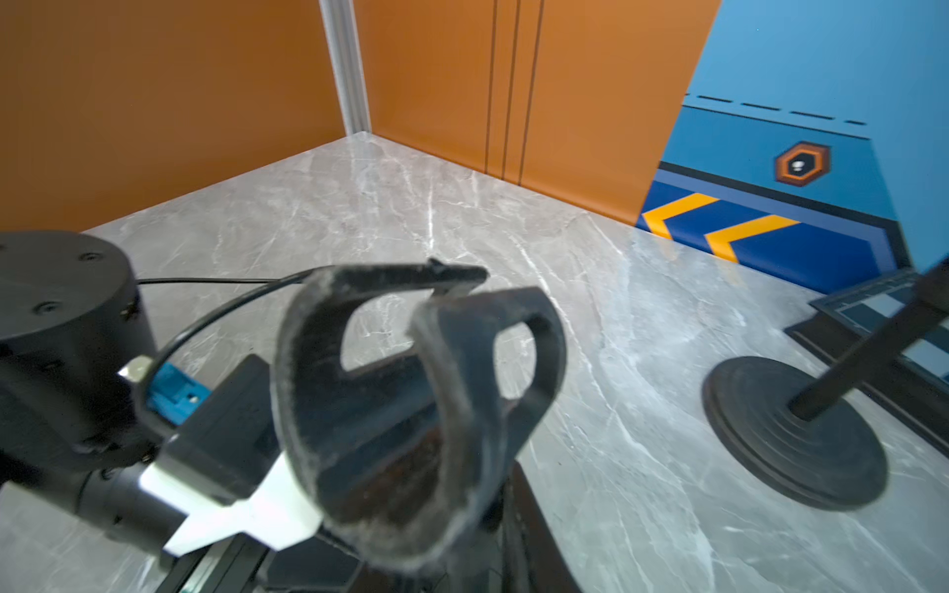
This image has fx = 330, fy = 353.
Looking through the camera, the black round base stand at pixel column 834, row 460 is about 231 mm away.
